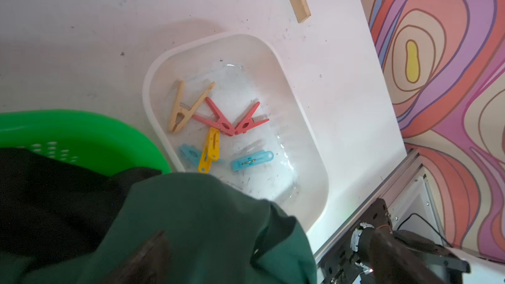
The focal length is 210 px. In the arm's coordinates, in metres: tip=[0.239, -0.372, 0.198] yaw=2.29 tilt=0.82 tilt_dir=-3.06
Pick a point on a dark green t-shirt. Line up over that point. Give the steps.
Dark green t-shirt: at (194, 232)
Where the gripper would land: (238, 225)
Offset right in the image ~ -0.024 m
Offset up in the image ~ -0.002 m
Image right, in the arm's axes = (cos(yaw), sin(yaw)) = (cos(2.29), sin(2.29)) = (-0.659, 0.752)
Image up, in the arm's axes = (-sin(yaw), cos(yaw)) = (-0.752, -0.659)
Move = offset right * image right + offset up * image up = -0.024 * (-0.659, 0.752) + (-0.002) * (-0.752, -0.659) = (0.017, -0.017) m
Goal = tip + move = (0.239, -0.372) + (0.017, -0.017) = (0.256, -0.389) m
Distance to move = sqrt(0.017**2 + (-0.017)**2) = 0.024 m
Lined up before moving (within 0.02 m)? 0.024 >= 0.02, so no
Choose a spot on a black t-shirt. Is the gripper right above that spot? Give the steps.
Black t-shirt: at (35, 200)
Where the gripper would land: (238, 225)
Offset right in the image ~ -0.103 m
Offset up in the image ~ 0.014 m
Image right, in the arm's axes = (cos(yaw), sin(yaw)) = (cos(2.29), sin(2.29)) = (-0.659, 0.752)
Image up, in the arm's axes = (-sin(yaw), cos(yaw)) = (-0.752, -0.659)
Move = offset right * image right + offset up * image up = -0.103 * (-0.659, 0.752) + 0.014 * (-0.752, -0.659) = (0.057, -0.087) m
Goal = tip + move = (0.239, -0.372) + (0.057, -0.087) = (0.296, -0.459) m
Distance to move = sqrt(0.057**2 + (-0.087)**2) = 0.104 m
Lined up (within 0.02 m)? 0.104 >= 0.02, so no
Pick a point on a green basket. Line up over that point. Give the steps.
Green basket: at (66, 127)
Where the gripper would land: (238, 225)
Offset right in the image ~ -0.094 m
Offset up in the image ~ 0.055 m
Image right, in the arm's axes = (cos(yaw), sin(yaw)) = (cos(2.29), sin(2.29)) = (-0.659, 0.752)
Image up, in the arm's axes = (-sin(yaw), cos(yaw)) = (-0.752, -0.659)
Move = offset right * image right + offset up * image up = -0.094 * (-0.659, 0.752) + 0.055 * (-0.752, -0.659) = (0.021, -0.107) m
Goal = tip + move = (0.239, -0.372) + (0.021, -0.107) = (0.260, -0.479) m
Distance to move = sqrt(0.021**2 + (-0.107)**2) = 0.109 m
Lined up before moving (within 0.02 m)? 0.109 >= 0.02, so no
